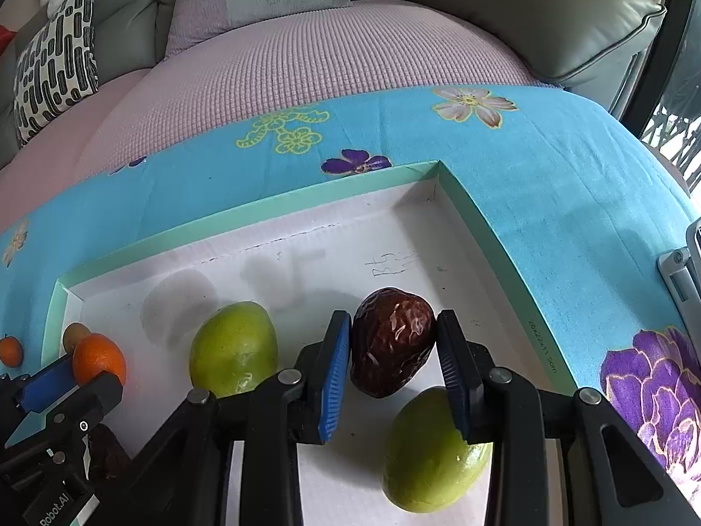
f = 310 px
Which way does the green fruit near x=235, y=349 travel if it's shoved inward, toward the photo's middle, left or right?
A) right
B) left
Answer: A
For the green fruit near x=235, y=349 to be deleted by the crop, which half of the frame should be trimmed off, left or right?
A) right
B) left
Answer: B
